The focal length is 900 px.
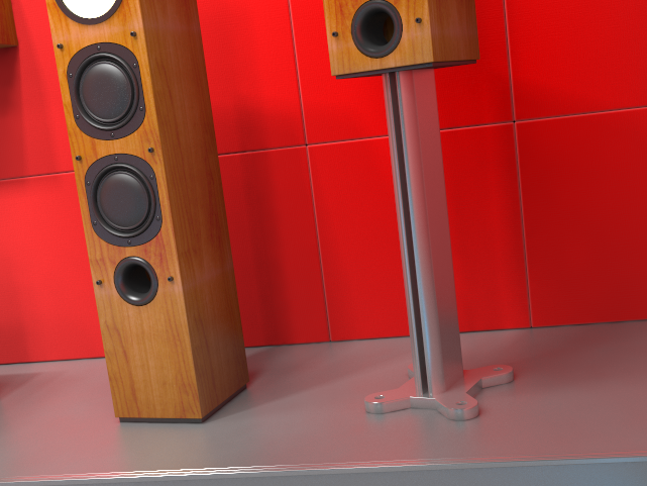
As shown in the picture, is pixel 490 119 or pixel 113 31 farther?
pixel 490 119

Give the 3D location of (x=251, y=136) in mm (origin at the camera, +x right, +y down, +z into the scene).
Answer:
(-177, -261, 2214)

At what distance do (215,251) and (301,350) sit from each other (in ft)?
1.55

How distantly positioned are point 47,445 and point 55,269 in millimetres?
708

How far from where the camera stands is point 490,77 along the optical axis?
209cm

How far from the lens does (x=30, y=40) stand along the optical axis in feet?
7.45

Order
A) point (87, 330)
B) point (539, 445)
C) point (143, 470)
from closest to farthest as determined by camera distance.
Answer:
point (539, 445) → point (143, 470) → point (87, 330)

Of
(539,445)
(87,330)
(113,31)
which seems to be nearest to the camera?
(539,445)

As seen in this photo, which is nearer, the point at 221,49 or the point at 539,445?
the point at 539,445

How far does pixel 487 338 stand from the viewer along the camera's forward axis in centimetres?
213

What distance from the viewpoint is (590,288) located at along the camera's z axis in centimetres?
213

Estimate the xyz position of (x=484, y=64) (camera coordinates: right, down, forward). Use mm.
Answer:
(376, -415, 2088)

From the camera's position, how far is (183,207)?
1753mm

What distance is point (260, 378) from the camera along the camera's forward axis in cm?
204

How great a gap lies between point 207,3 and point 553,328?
1.15m

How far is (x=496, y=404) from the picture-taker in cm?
169

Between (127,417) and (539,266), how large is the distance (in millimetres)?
1018

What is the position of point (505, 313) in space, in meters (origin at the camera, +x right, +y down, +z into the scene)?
(0.44, 0.17, 2.18)

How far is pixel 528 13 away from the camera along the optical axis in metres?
2.05

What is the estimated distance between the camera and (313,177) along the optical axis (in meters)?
2.20

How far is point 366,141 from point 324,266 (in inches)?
12.9

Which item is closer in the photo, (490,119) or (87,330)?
(490,119)

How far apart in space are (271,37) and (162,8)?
0.48 m
